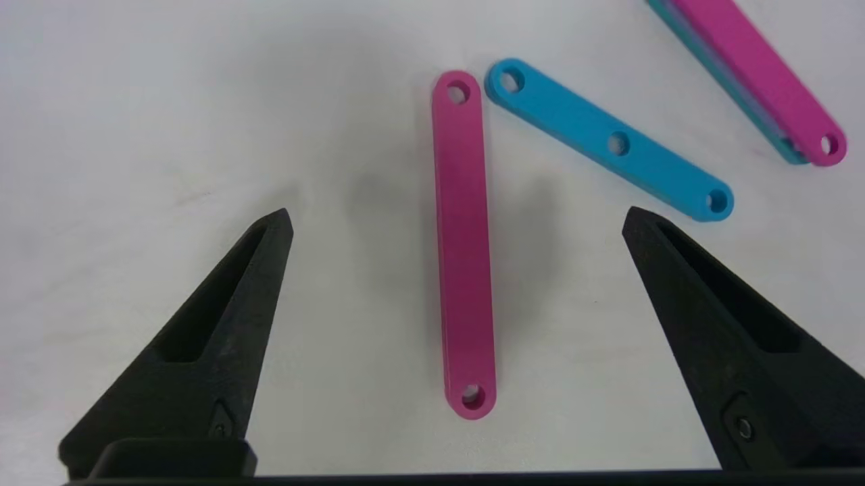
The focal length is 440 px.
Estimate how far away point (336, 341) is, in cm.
15.7
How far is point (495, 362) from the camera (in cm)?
16.0
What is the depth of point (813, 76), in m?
0.21
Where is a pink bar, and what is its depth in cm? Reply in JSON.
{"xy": [457, 119], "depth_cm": 16.3}
